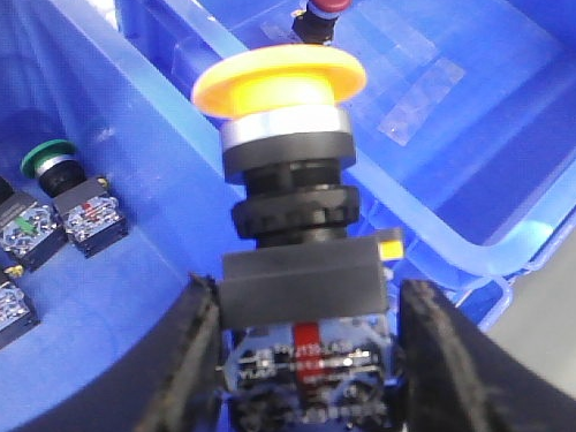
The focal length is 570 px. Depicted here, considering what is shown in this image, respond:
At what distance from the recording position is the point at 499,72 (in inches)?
22.15

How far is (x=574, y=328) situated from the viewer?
116.6 cm

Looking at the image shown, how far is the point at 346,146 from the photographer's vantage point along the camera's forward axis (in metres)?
0.117

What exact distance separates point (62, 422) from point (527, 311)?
4.063ft

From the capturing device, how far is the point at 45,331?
37.1 centimetres

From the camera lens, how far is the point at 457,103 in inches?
20.93

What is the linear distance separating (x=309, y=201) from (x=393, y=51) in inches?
18.77

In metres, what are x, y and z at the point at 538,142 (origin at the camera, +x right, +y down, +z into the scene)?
(0.235, -0.069, 0.526)

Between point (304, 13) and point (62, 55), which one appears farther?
point (304, 13)

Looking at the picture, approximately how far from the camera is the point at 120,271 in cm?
39.5

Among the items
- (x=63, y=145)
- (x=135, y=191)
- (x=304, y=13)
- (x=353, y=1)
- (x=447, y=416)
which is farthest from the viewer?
(x=353, y=1)

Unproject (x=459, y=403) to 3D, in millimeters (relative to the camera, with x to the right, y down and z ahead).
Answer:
(22, 24, 75)

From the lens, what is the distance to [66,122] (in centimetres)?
39.5

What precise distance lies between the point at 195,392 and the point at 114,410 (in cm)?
1.9

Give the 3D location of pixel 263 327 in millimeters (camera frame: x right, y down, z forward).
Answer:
(-5, 21, 109)

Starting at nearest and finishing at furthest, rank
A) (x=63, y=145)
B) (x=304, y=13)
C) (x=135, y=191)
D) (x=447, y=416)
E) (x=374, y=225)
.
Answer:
(x=447, y=416)
(x=374, y=225)
(x=135, y=191)
(x=63, y=145)
(x=304, y=13)

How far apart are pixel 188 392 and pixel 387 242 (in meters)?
0.053

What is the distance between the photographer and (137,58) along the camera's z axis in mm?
287

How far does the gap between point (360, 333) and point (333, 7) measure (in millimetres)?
432

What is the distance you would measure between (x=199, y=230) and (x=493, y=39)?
0.417 metres

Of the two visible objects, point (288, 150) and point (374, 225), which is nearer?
point (288, 150)

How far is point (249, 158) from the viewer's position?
114 mm
